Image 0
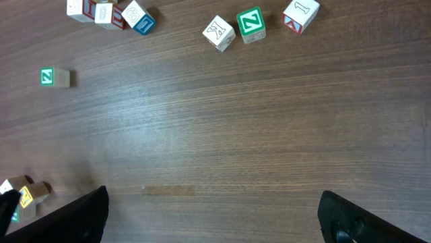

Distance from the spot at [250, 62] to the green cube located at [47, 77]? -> roughly 0.327 meters
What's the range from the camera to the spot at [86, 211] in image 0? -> roughly 0.078 meters
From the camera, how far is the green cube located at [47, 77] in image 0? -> roughly 0.353 meters
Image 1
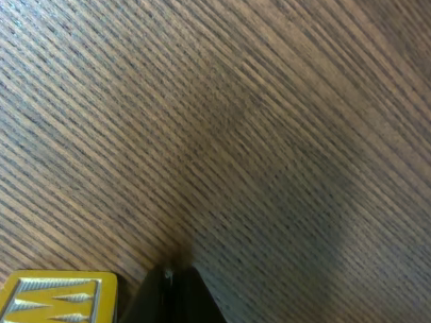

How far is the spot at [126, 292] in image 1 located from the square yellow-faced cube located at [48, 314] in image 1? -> roughly 0.027 meters
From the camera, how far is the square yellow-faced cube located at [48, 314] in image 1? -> roughly 0.077 meters
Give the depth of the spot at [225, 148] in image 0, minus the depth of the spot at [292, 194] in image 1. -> 0.208 meters
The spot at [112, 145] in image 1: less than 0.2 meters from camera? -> yes
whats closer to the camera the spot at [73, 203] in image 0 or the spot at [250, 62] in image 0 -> the spot at [73, 203] in image 0
